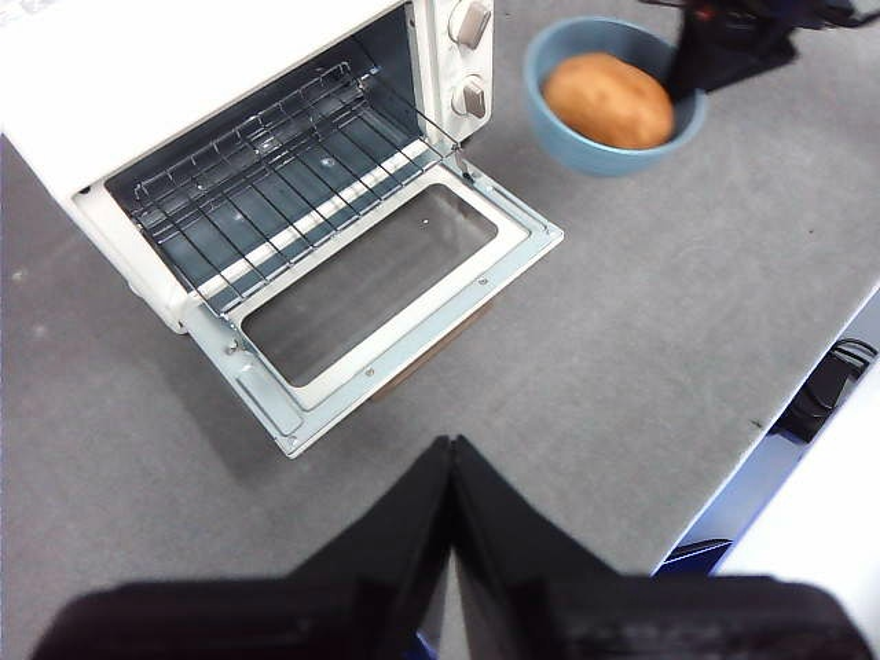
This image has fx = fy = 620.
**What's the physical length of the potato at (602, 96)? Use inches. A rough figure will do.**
4 inches

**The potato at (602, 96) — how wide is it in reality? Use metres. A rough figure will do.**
0.06 metres

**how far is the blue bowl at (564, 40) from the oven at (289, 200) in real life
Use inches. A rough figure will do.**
11 inches

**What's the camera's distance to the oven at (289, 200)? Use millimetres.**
586 millimetres

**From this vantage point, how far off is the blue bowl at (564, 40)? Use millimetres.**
456 millimetres

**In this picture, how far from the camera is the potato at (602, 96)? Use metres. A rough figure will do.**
0.41 metres

